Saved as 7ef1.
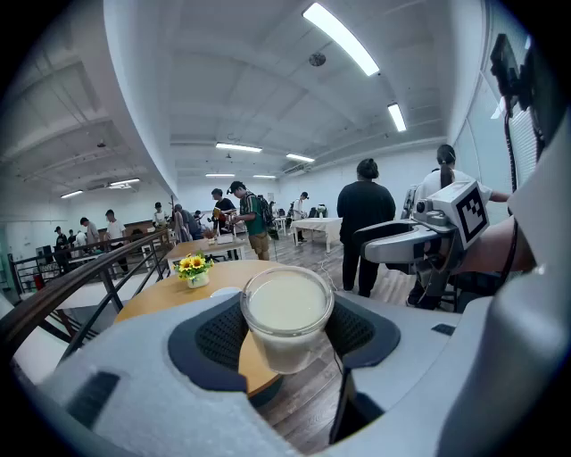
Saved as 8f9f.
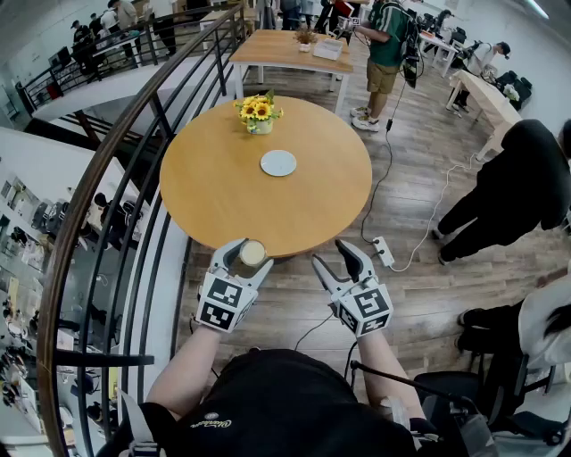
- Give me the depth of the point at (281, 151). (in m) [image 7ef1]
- approximately 4.83 m
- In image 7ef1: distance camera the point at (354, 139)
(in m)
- approximately 3.91 m
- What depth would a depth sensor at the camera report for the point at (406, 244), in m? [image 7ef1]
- approximately 0.12 m
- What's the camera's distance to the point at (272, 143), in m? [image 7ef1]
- approximately 4.35 m
